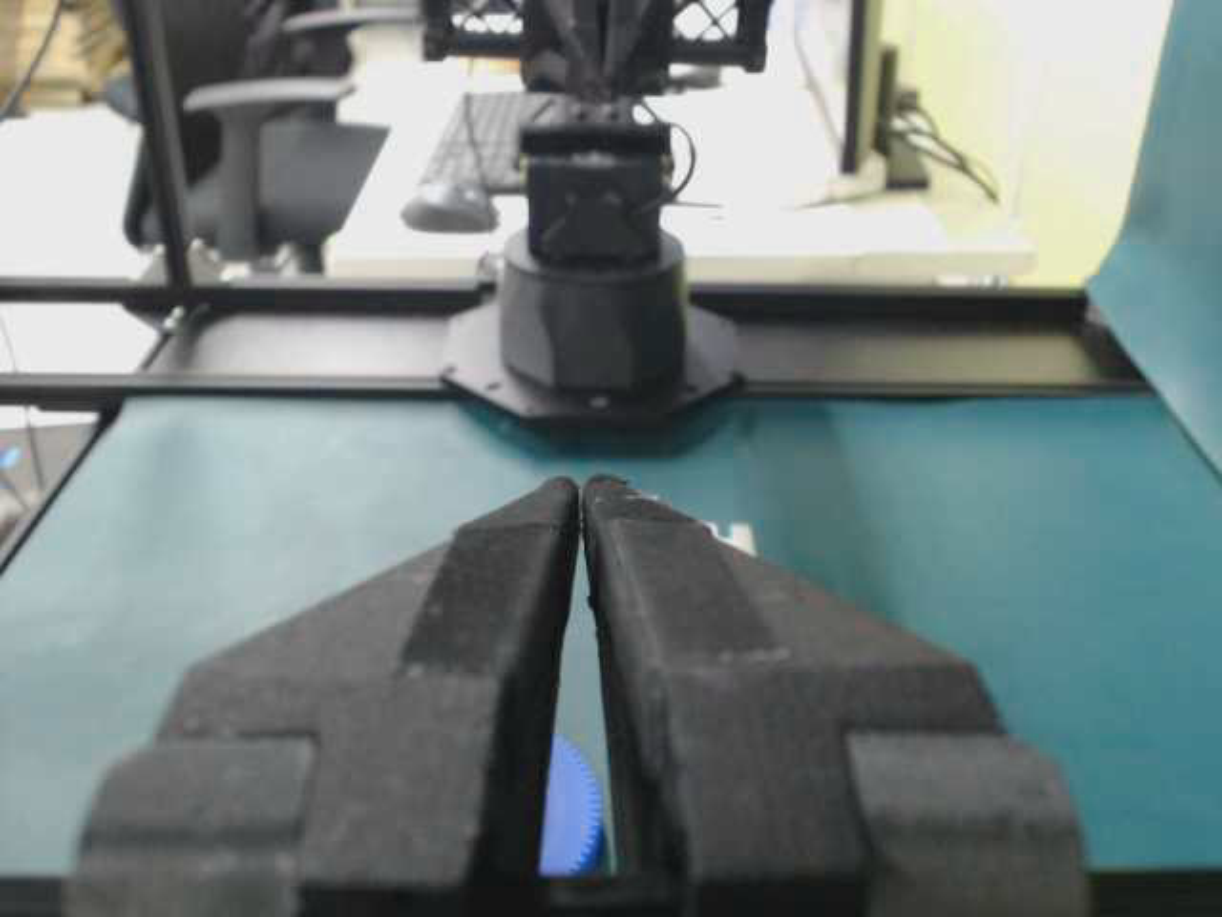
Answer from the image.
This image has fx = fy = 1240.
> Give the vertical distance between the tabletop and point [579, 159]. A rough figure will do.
Its height is 7 inches.
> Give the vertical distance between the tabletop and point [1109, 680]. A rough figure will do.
Its height is 0 inches.
